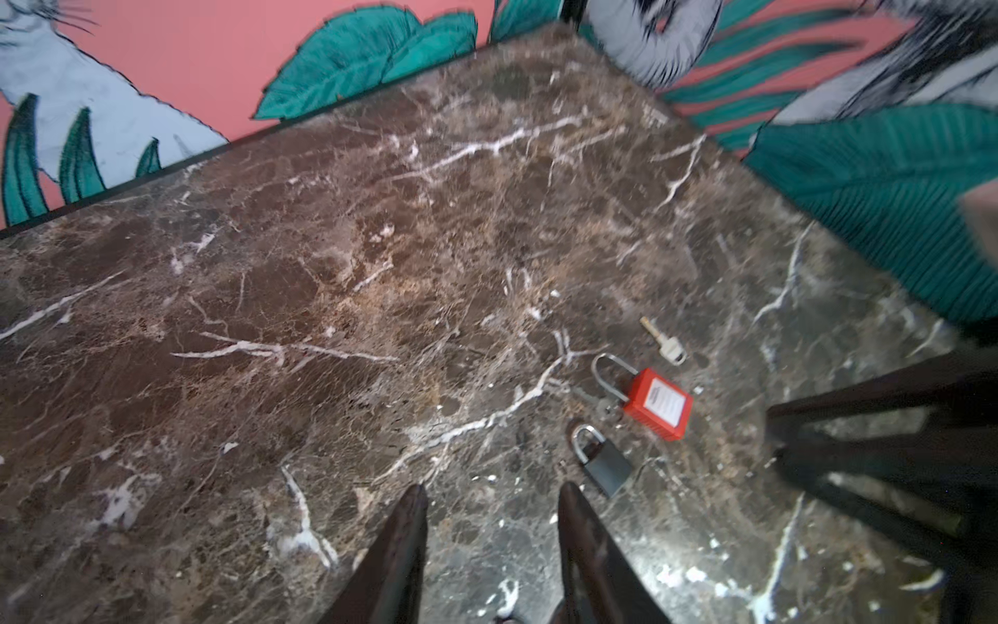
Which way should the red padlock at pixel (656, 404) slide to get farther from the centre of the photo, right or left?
right
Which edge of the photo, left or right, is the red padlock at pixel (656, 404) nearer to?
right
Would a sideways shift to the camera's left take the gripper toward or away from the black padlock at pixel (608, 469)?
away from
